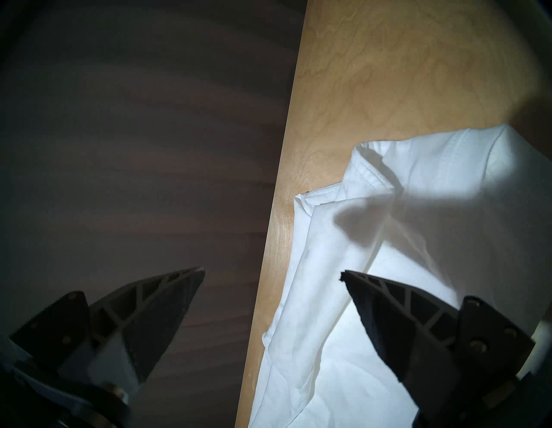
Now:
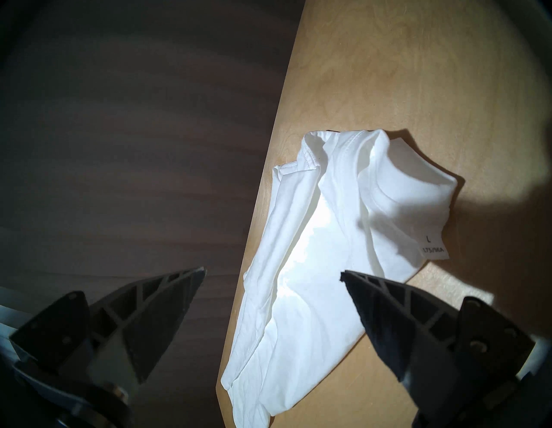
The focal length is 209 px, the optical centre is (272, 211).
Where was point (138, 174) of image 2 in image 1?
[114, 219]
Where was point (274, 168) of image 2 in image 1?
[296, 198]
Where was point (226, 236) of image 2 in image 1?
[219, 278]
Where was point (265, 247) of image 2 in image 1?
[299, 306]
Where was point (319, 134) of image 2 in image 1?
[371, 145]
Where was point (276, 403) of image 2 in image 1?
out of view
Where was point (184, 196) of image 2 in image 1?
[169, 238]
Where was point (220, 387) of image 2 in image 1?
out of view
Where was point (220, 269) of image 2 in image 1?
[216, 315]
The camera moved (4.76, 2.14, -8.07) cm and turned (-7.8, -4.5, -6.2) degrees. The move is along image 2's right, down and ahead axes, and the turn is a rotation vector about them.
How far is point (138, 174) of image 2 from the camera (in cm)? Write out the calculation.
In image 1: (114, 219)
Lens distortion: too large to triangulate
Depth ≈ 74.5 cm
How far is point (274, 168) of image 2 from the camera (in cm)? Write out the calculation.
In image 1: (296, 198)
Lens distortion: small
Corrected for the turn = (296, 198) rotated by (7.8, 4.5, 6.2) degrees = (316, 172)
Parallax in x = 316 - 274 = 42 px
Pixels from centre = 316 - 272 = 44 px
Depth = (focal length * move right - pixels from centre * move ahead) / parallax = (209 * 4.76 - 44 * (-8.07)) / 42 = (994.84 - (-355.08)) / 42 = 1349.92 / 42 = 32.1 cm
